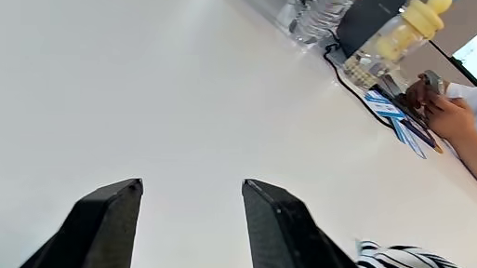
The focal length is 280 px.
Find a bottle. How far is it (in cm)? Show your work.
Pixel: (415, 26)
Opposite edges: (388, 22), (412, 50)
Span in pixels = sqrt((412 - 388)^2 + (50 - 22)^2) = 37 px
Actual span: about 6.9 cm
Depth = focal length * actual span / span in pixels = 280 * 6.9 / 37 = 52.2 cm
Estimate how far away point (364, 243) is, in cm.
24.4
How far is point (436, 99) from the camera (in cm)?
75.3
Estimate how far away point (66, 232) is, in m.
0.064
